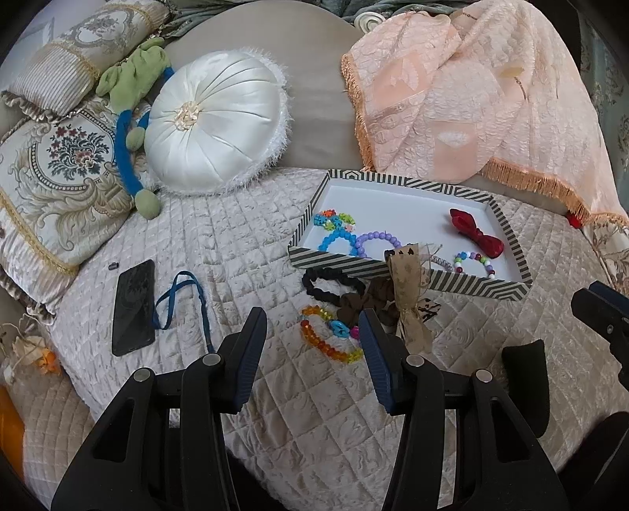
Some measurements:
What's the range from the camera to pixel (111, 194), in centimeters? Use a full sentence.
Pixel (111, 194) appears at a camera distance of 40.9 centimeters.
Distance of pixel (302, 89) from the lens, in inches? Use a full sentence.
From the viewpoint of this photo, pixel (302, 89) is 18.7 inches away.
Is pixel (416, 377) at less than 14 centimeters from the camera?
Yes.
